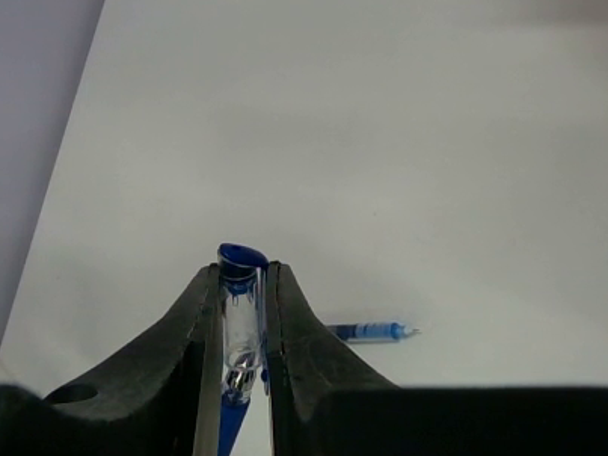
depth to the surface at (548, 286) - 271mm
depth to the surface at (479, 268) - 296mm
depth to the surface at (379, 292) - 334mm
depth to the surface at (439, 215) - 318mm
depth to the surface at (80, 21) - 729mm
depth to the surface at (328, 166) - 384mm
